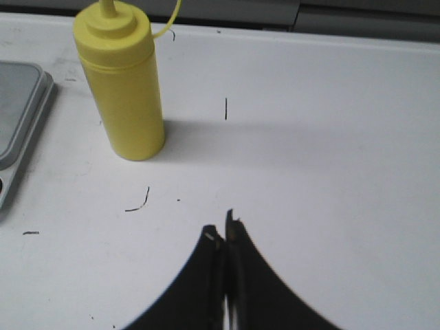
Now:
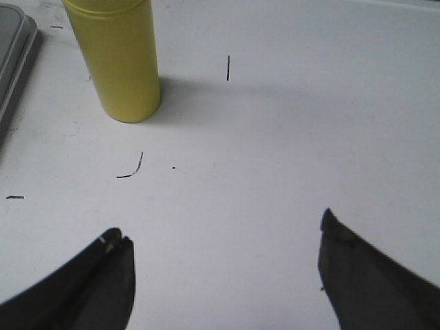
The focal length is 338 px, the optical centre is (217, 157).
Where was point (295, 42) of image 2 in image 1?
[285, 83]
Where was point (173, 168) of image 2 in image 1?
[178, 200]
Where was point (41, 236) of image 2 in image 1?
[55, 269]
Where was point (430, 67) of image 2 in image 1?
[412, 100]
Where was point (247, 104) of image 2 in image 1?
[244, 140]
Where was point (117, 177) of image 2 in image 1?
[125, 210]
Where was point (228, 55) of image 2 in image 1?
[226, 97]
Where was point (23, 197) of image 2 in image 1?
[38, 233]
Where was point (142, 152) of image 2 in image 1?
[149, 187]
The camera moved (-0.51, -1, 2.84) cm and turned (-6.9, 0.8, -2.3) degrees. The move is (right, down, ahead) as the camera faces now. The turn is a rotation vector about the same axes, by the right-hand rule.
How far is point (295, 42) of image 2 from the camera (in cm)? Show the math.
In image 1: (285, 83)
Lens distortion: small
Corrected for the turn = (285, 83) rotated by (6.9, -0.8, 2.3) degrees = (286, 42)
Parallax in x = 286 - 295 = -9 px, too small to triangulate
Estimated depth ~ 43.8 cm
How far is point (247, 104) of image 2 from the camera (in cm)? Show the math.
In image 1: (244, 140)
Lens distortion: small
Corrected for the turn = (244, 140) rotated by (6.9, -0.8, 2.3) degrees = (241, 100)
Parallax in x = 241 - 247 = -6 px, too small to triangulate
Estimated depth ~ 38.9 cm
